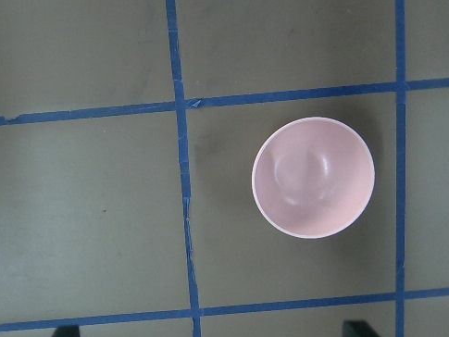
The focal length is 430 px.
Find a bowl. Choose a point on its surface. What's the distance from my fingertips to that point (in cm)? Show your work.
Where the fingertips would meet: at (208, 332), depth ≈ 16.0 cm
Bowl: at (314, 168), depth ≈ 46.6 cm
Ahead = object depth - fingertip depth = 46.6 - 16.0 = 30.6 cm
Right of the fingertips ≈ 13.7 cm
Down from the fingertips ≈ -6.9 cm
Straight-line distance = √(ahead² + right² + down²) = √(30.6² + 13.7² + (-6.9)²) = 34.2 cm
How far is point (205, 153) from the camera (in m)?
0.47
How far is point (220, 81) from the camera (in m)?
0.46
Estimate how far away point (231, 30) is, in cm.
44.7
